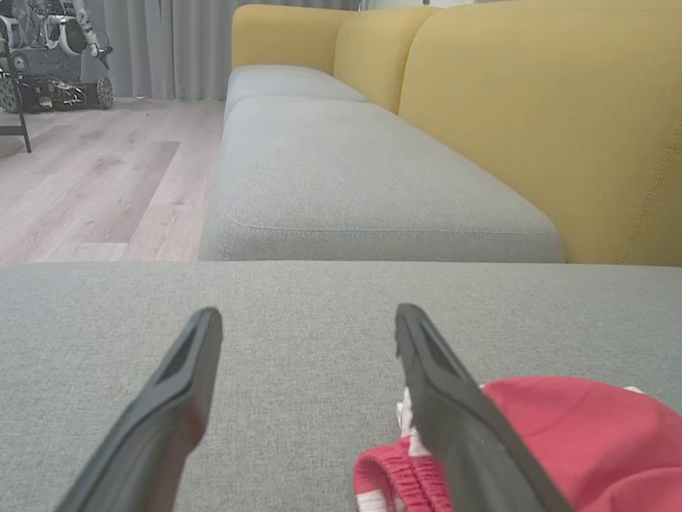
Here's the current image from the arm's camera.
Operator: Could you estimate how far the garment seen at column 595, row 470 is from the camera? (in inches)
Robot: Around 7 inches
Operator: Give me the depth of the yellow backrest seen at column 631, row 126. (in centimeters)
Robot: Around 66 centimeters
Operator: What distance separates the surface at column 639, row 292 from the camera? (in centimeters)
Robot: Around 44 centimeters
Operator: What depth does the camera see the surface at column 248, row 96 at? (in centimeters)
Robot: Around 159 centimeters
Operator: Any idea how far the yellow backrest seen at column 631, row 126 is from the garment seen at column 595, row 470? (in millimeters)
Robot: Around 631 millimeters
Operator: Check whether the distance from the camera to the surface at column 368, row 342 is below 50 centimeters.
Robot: Yes
